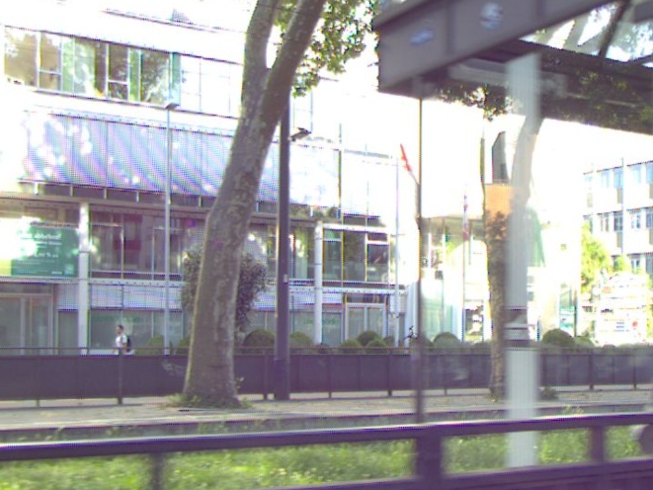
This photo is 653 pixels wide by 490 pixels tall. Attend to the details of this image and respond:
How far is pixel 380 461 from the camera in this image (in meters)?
10.2

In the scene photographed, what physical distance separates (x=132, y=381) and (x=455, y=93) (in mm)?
13487

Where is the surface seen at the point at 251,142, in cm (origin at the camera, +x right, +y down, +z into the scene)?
(-117, -152, 1538)

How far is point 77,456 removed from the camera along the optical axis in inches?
409

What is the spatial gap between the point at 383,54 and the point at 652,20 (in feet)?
5.21

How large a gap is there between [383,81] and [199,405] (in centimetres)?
993

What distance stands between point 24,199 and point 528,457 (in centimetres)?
3875

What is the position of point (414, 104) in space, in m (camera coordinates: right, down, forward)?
(0.38, -0.58, 4.23)

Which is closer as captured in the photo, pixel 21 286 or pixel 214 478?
pixel 214 478

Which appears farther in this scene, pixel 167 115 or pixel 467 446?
pixel 167 115

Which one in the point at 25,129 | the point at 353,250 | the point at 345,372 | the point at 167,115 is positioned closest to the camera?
the point at 345,372

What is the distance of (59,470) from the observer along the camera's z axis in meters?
9.23

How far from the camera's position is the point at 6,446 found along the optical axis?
11084 mm

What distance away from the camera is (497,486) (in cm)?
861

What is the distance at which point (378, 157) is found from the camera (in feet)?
160

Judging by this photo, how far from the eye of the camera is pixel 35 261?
39.0 metres

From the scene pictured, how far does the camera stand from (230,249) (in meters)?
15.1

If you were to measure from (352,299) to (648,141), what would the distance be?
4497 cm

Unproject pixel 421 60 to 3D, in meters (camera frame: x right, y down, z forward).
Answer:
(0.41, -0.75, 4.23)

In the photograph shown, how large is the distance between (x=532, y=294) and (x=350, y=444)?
8361 mm

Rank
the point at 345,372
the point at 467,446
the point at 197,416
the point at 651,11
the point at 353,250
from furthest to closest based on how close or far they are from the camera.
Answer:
the point at 353,250, the point at 345,372, the point at 197,416, the point at 467,446, the point at 651,11

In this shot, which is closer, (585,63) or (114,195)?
(585,63)

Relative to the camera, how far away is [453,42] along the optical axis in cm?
408
